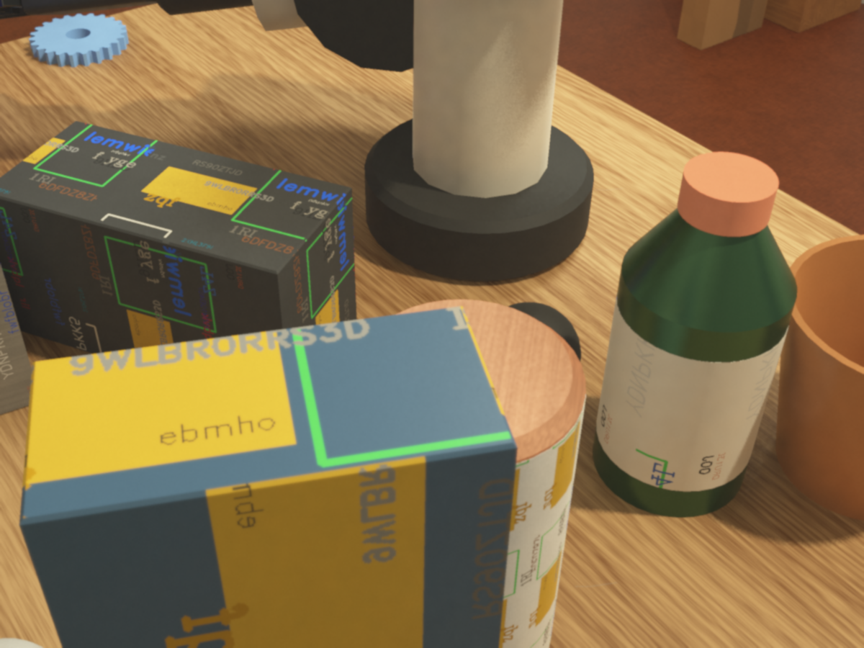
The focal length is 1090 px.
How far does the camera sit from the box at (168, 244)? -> ~41.6 cm
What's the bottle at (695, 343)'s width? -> ~5.8 cm
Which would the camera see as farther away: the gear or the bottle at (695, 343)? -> The gear
